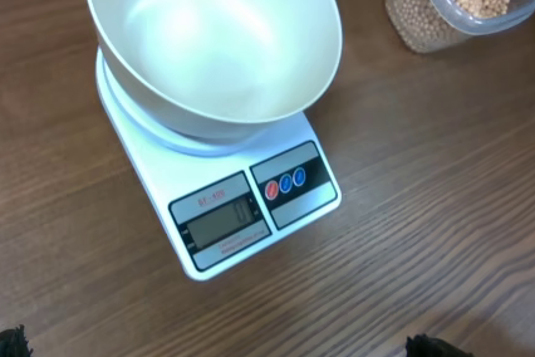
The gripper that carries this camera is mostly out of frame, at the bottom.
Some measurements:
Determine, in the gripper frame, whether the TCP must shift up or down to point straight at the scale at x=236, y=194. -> down
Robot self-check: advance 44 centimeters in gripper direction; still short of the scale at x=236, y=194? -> no
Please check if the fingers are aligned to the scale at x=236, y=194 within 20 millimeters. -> no
